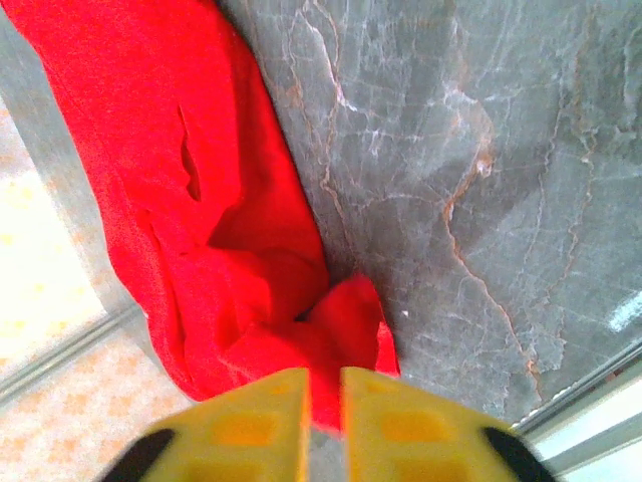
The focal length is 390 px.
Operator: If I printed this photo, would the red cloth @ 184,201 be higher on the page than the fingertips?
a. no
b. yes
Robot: b
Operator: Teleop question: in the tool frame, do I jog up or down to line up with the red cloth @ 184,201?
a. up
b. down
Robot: b
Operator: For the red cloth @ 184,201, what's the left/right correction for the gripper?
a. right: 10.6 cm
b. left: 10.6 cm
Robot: b
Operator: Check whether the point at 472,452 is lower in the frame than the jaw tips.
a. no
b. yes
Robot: b
